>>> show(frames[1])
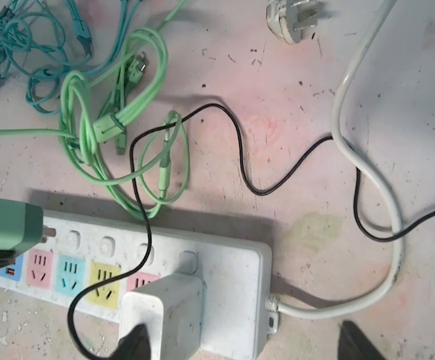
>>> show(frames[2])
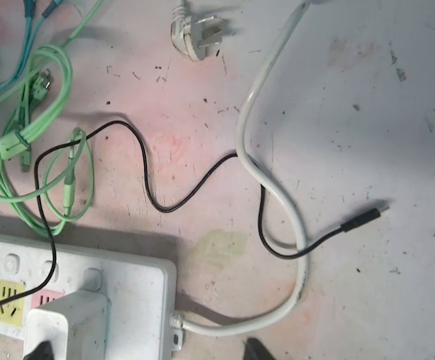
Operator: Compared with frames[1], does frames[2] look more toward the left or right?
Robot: right
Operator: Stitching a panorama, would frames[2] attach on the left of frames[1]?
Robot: no
